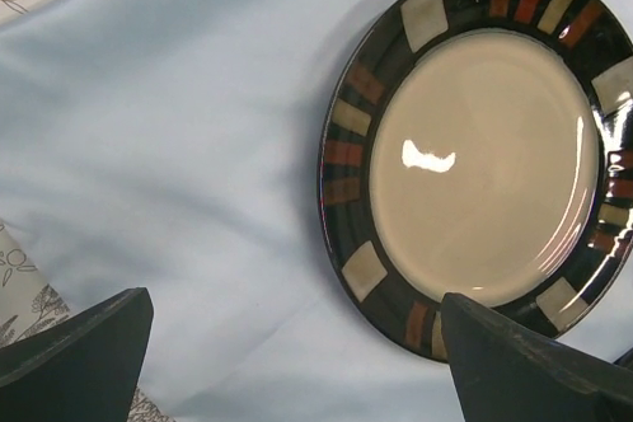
the plate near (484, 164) horizontal side vs hand:
Right
fingers to the plate forward along the gripper's pointing direction:
14.0 centimetres
